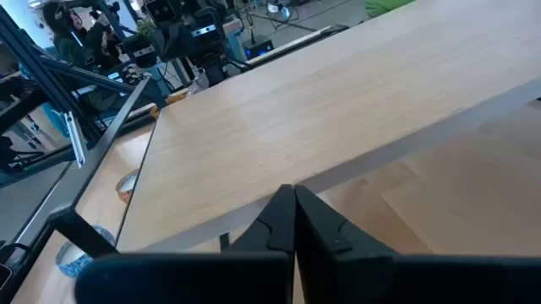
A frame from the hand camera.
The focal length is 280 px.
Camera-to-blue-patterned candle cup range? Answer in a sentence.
From the viewpoint of this photo, the blue-patterned candle cup is 32.2 cm away.
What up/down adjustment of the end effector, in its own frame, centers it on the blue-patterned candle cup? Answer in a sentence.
The up/down move of the end effector in its own frame that lines it up with the blue-patterned candle cup is 17.9 cm down.
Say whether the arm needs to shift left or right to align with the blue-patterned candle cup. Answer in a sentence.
In the photo, the blue-patterned candle cup is found to the left of the gripper.
